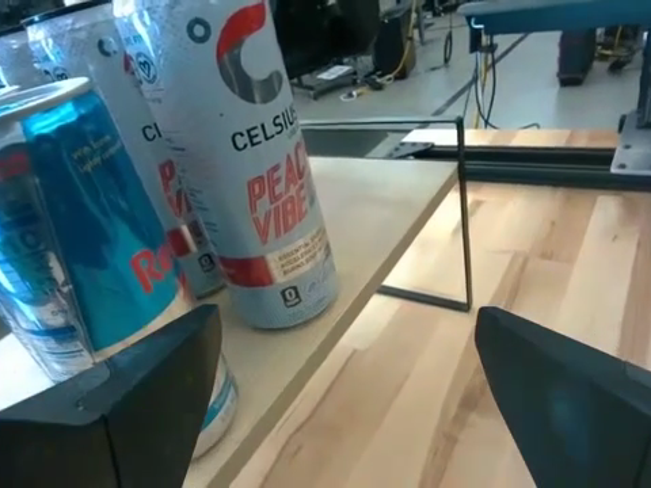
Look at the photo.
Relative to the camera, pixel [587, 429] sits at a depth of 7.1 cm.
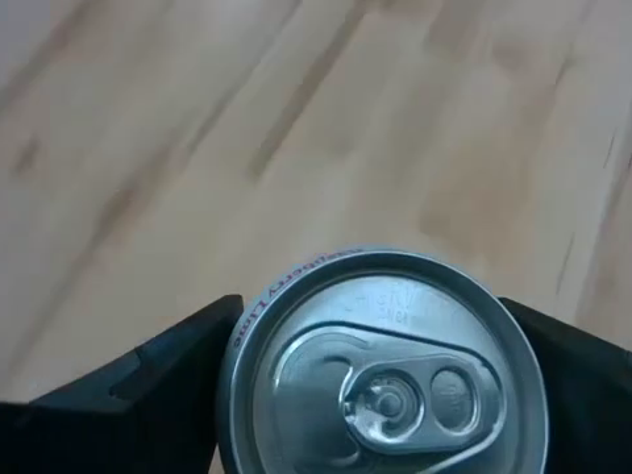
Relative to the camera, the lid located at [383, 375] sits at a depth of 7.9 cm.
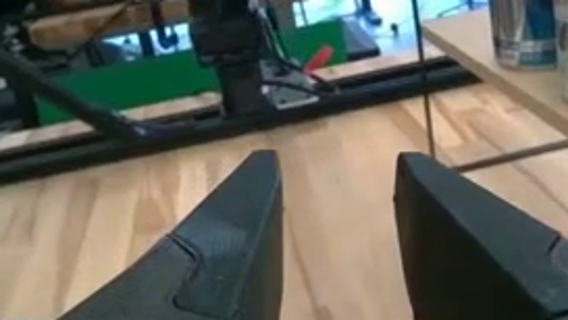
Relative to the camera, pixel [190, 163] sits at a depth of 74.6 cm.
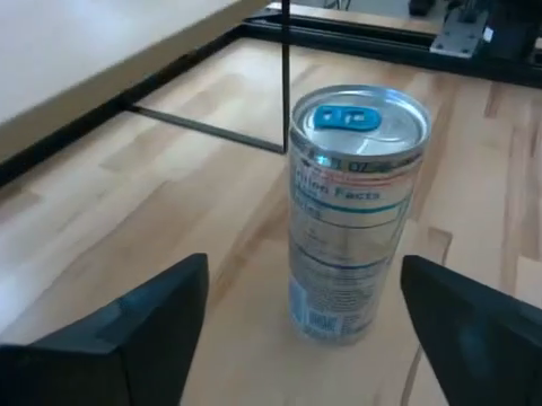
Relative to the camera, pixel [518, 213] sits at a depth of 28.2 cm.
